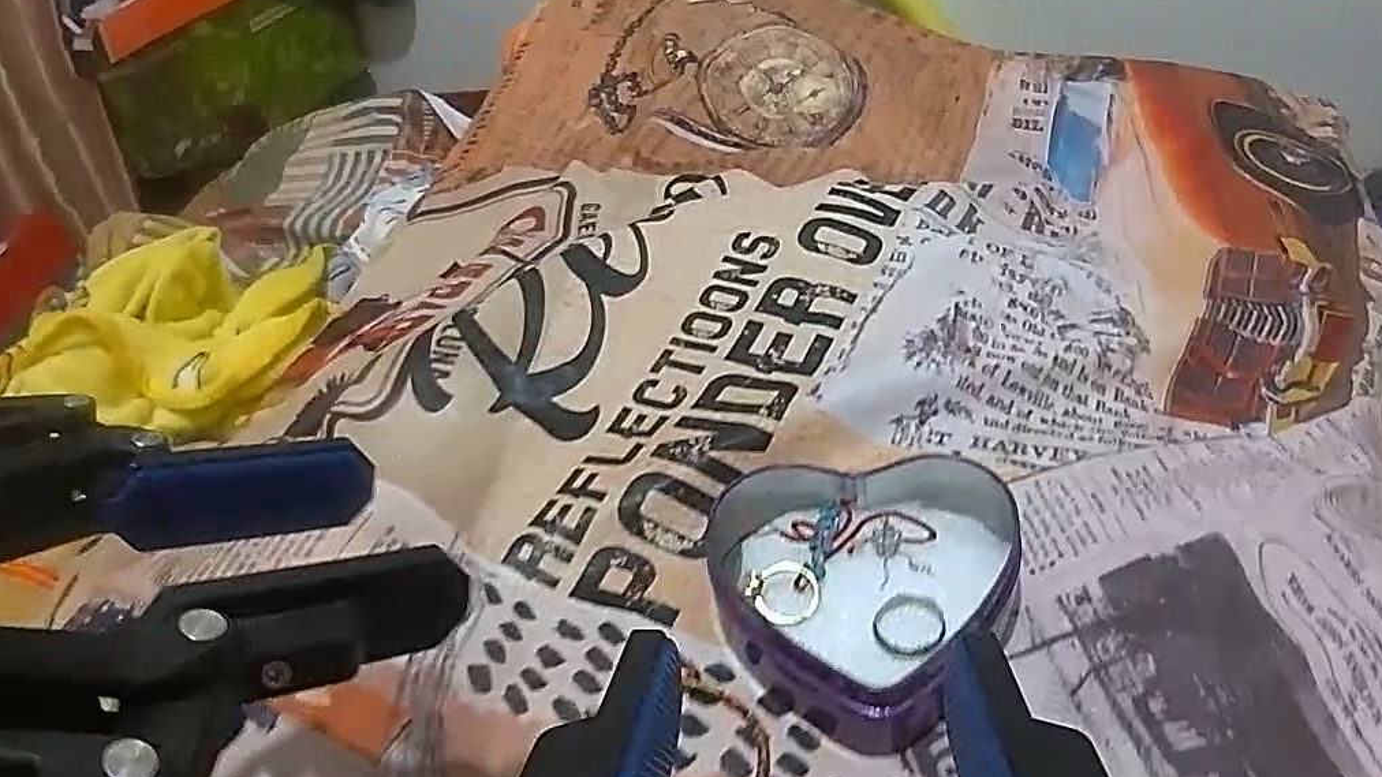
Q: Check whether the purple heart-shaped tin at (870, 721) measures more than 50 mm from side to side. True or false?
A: True
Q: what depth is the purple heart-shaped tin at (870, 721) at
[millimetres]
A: 229
